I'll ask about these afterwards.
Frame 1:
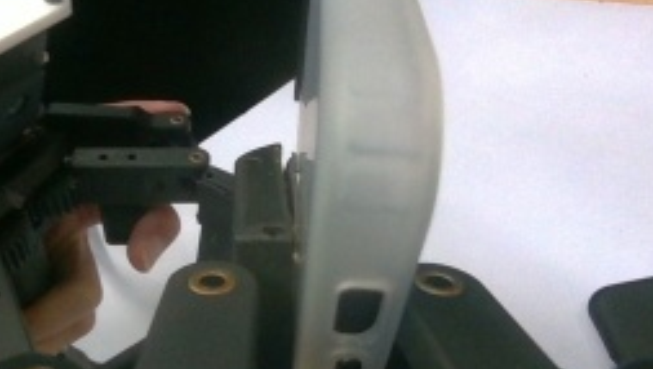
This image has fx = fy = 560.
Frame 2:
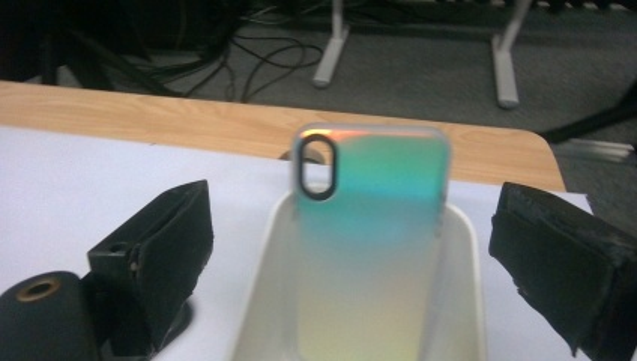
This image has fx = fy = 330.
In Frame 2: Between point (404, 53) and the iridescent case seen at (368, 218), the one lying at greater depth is point (404, 53).
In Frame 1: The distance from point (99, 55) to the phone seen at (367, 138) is 993 mm.
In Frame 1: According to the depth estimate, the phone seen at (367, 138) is 53 mm from the camera.
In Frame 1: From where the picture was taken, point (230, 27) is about 1080 mm away.
